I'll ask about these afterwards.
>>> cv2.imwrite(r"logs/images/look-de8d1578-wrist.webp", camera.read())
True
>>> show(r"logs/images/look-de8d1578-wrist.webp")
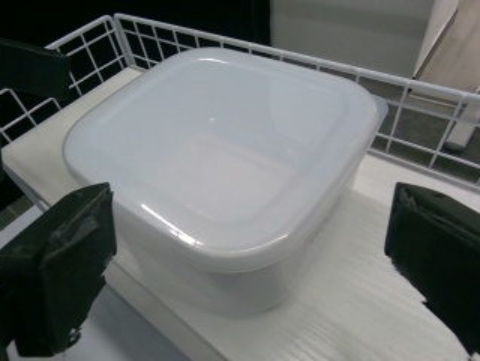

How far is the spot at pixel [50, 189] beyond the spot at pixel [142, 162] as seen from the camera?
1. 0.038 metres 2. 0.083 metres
2

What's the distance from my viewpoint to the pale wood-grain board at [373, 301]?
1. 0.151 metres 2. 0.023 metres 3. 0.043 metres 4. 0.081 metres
1

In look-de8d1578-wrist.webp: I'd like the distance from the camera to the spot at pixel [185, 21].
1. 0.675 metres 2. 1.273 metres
2

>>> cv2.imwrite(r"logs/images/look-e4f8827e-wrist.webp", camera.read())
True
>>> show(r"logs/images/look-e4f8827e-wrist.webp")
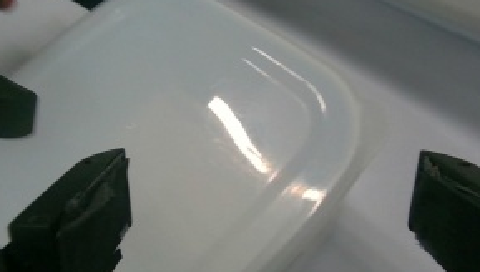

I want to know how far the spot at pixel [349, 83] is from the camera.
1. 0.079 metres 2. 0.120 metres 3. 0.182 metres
3

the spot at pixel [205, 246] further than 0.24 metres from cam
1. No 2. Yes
1

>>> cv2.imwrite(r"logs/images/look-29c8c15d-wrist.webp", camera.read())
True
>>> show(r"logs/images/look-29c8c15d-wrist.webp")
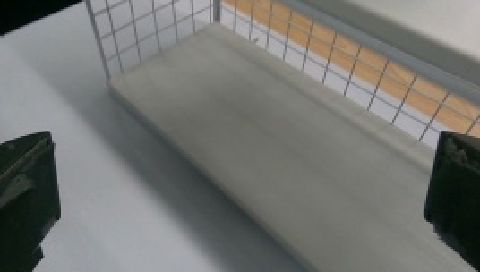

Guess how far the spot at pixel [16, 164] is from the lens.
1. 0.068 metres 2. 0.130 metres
1

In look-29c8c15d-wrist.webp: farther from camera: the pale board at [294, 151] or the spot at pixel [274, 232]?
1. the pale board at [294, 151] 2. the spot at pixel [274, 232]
1

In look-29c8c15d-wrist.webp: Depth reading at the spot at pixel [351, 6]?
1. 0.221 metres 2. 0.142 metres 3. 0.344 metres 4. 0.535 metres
2

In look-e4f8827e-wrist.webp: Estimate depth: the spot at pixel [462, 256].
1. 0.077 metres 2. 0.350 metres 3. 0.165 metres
1

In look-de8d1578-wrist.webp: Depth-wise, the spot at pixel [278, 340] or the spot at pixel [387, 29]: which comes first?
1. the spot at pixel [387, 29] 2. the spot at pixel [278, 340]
2

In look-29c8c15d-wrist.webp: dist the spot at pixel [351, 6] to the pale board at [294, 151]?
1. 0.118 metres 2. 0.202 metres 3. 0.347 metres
2

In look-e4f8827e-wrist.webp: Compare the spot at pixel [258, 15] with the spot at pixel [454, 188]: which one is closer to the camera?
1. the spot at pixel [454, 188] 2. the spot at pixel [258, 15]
1

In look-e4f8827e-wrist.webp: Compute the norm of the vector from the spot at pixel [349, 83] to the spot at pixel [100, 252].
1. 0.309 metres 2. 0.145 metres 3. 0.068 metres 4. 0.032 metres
2

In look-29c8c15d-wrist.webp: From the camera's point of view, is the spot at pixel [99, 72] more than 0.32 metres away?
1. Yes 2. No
1

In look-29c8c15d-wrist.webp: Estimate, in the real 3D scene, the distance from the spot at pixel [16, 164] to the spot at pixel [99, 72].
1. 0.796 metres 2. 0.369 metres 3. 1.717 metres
2

